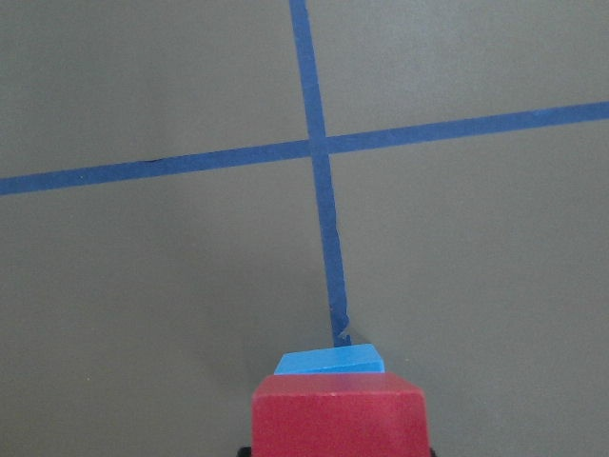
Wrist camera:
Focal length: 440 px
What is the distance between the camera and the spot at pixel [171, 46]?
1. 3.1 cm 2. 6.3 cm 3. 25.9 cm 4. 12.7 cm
3

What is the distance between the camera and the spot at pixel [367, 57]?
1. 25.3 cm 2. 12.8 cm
1

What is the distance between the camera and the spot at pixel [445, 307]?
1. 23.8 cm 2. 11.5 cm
1

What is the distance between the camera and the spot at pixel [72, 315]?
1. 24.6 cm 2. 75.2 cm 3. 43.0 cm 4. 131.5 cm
1

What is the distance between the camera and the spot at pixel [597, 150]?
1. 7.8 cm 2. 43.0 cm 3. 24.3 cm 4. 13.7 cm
3

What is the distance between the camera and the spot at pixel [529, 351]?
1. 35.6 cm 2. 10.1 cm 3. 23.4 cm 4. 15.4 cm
3

